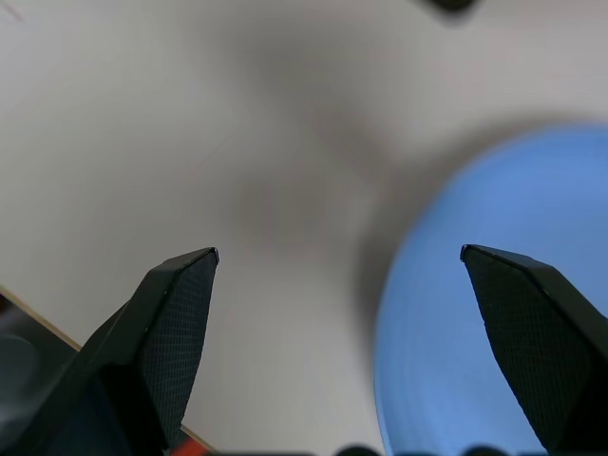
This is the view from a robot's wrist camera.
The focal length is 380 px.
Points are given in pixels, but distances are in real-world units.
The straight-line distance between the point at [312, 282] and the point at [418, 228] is 0.05 m.
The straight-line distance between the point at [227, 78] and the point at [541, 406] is 0.18 m.
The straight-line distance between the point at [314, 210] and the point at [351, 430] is 0.10 m.
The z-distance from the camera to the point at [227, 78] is 0.18 m.
